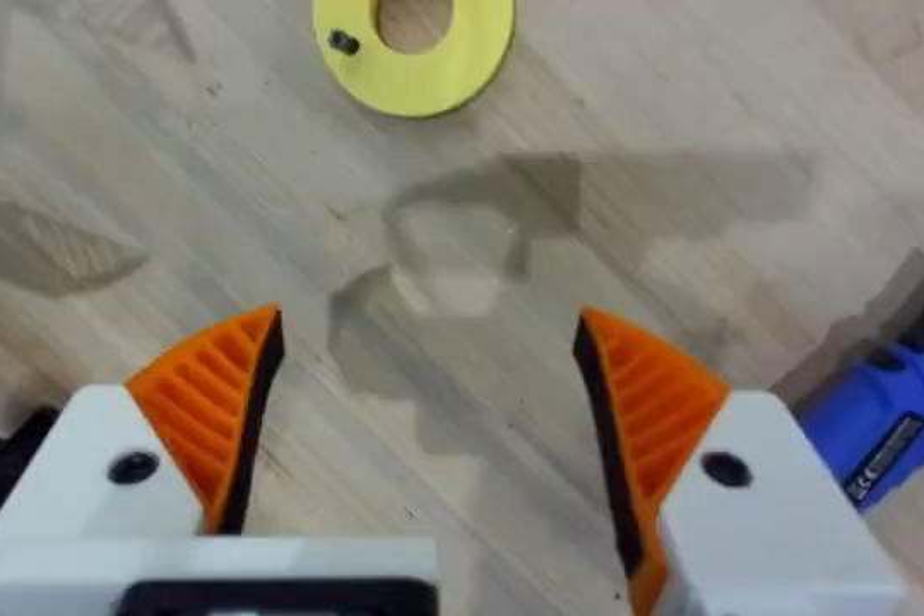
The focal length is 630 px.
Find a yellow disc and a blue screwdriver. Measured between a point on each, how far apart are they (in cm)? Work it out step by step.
Yellow disc: pixel (414, 35), depth ≈ 28.9 cm
Blue screwdriver: pixel (885, 411), depth ≈ 26.1 cm
Gap in the image plane ≈ 25.9 cm
Depth gap = 28.9 − 26.1 = 2.8 cm
Distance = √(gap in the image plane² + depth gap²) = √(25.9² + 2.8²) = 26.1 cm
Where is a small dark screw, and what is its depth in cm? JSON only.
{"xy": [343, 41], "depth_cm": 26.8}
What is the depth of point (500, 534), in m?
0.338
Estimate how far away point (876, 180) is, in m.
0.279
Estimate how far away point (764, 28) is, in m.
0.272
